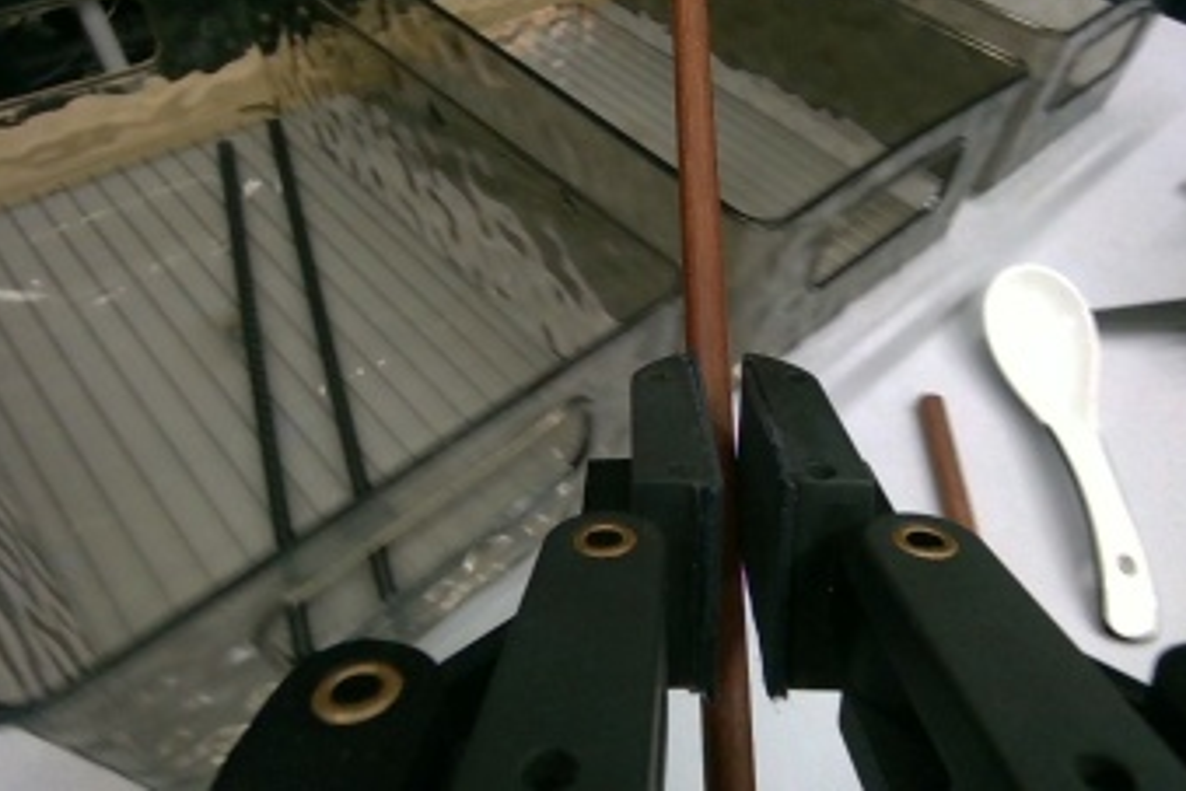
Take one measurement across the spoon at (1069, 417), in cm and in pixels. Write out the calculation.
True span ≈ 13.2 cm
Edges: (1020, 268), (1143, 637)
Span in pixels = √((1143 - 1020)² + (637 - 268)²) = 389 px
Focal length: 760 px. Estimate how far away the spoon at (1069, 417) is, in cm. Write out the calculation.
Distance from the camera = focal length × true span / span in pixels = 760 × 13.2 / 389 = 25.8 cm
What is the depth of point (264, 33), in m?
0.31
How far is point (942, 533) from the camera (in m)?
0.07
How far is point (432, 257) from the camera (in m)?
0.29
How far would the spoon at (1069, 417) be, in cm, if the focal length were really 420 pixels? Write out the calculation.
Distance from the camera = focal length × true span / span in pixels = 420 × 13.2 / 389 = 14.3 cm
